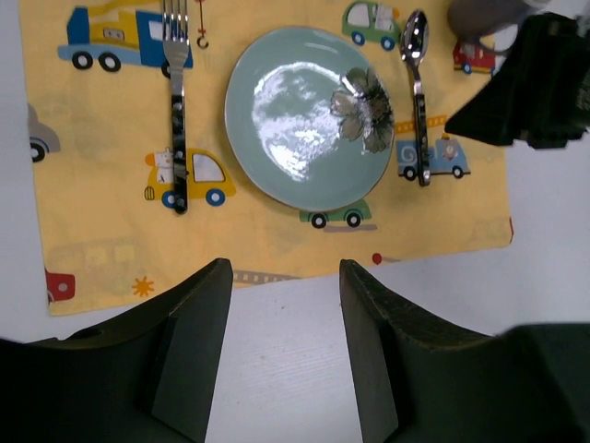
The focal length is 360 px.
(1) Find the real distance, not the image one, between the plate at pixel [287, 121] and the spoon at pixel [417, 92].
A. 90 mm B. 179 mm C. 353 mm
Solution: B
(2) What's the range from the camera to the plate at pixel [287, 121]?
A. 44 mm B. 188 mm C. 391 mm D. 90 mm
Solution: C
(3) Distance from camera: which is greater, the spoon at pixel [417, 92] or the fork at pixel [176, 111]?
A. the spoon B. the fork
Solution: A
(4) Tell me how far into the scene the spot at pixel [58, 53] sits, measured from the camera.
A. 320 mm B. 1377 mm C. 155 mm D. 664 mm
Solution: A
